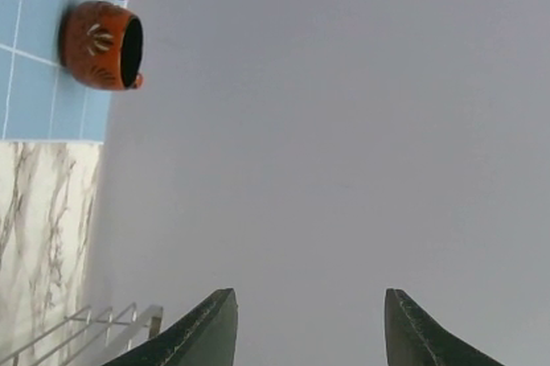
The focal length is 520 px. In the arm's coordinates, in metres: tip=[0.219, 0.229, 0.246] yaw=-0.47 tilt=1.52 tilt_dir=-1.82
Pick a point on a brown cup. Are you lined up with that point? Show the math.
Brown cup: pixel (102, 36)
Spot straight below the gripper: left of the image
Gap right in the image ≈ -0.077 m, after correcting for the viewing angle (in raw pixels, the point is right of the landing spot)
Gap up in the image ≈ -0.373 m
Image right, in the arm's axes = (cos(yaw), sin(yaw)) = (cos(-0.47), sin(-0.47)) = (0.892, -0.453)
Image up, in the arm's axes = (-sin(yaw), cos(yaw)) = (0.453, 0.892)
Move = gap right × image right + gap up × image up = -0.077 × (0.892, -0.453) + (-0.373) × (0.453, 0.892) = (-0.238, -0.298) m
Target = tip + move = (0.219, 0.229) + (-0.238, -0.298) = (-0.019, -0.069) m
Length of the move = √((-0.238)² + (-0.298)²) = 0.381 m
Lined up (within 0.02 m)? 0.381 ≥ 0.02, so no
